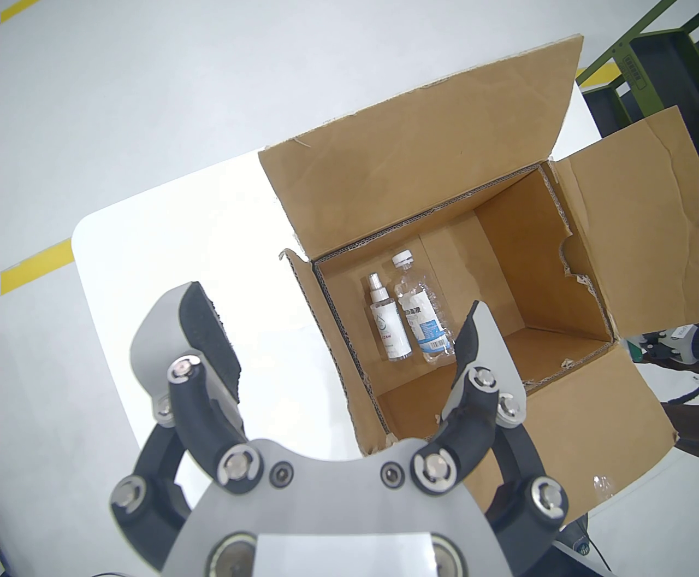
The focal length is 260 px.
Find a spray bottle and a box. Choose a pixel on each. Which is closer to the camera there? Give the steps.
Spray bottle: pixel (388, 327), depth ≈ 40.1 cm
Box: pixel (437, 180), depth ≈ 25.9 cm
Compare the depths: 25.9 < 40.1
Closer: box
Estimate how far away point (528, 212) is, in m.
0.337
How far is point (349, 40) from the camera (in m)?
1.107
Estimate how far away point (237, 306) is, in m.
0.435
